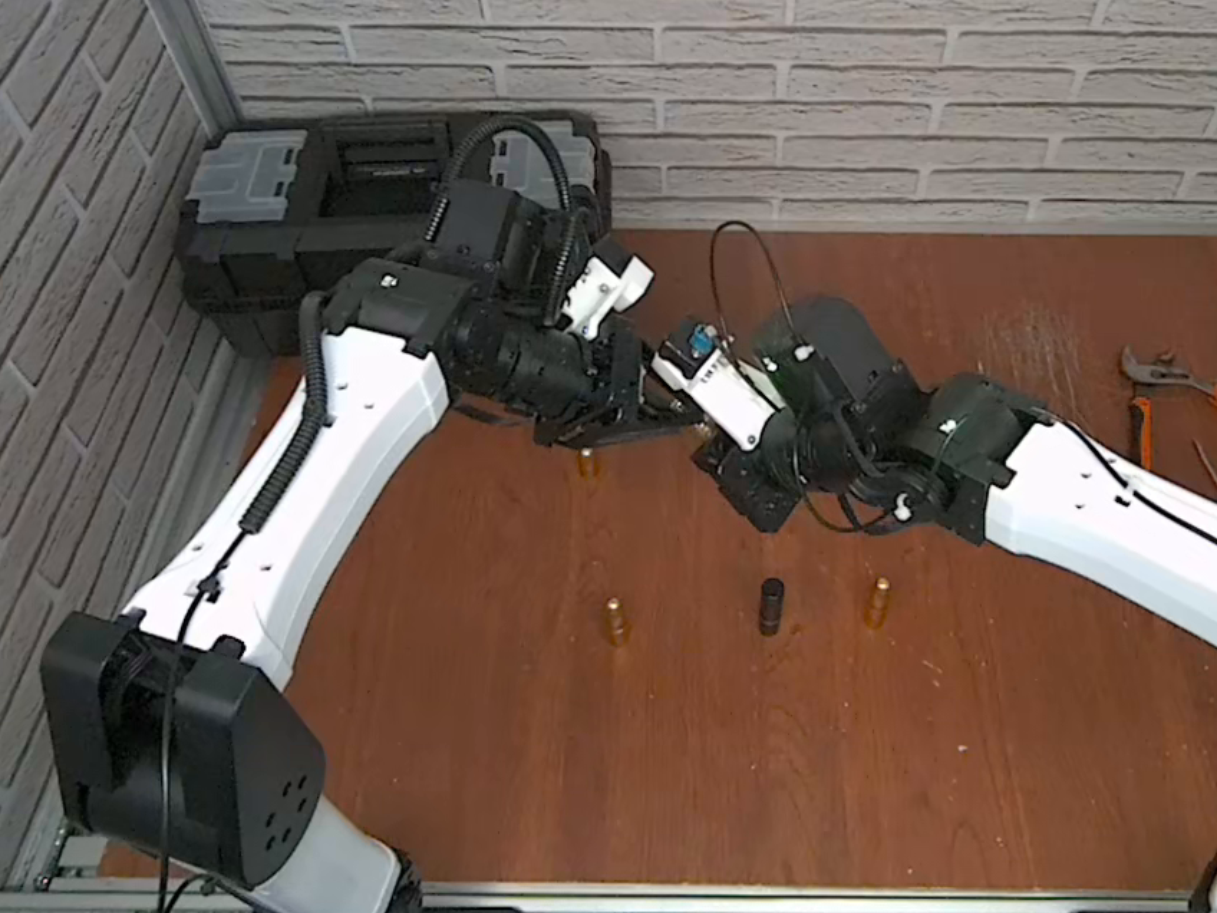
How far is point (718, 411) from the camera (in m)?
0.687
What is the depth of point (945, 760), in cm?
85.6
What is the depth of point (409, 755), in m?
0.847
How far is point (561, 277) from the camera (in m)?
0.658
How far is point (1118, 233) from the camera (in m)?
1.256
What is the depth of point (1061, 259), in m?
1.210
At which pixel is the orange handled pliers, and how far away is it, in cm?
(1147, 378), 109.2 cm
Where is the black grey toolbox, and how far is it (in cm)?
(337, 191), 102.6 cm
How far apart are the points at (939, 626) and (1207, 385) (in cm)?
40.3
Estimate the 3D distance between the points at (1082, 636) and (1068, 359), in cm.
31.4
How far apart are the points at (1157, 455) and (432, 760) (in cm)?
74.1
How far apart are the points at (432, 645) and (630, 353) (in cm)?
38.5
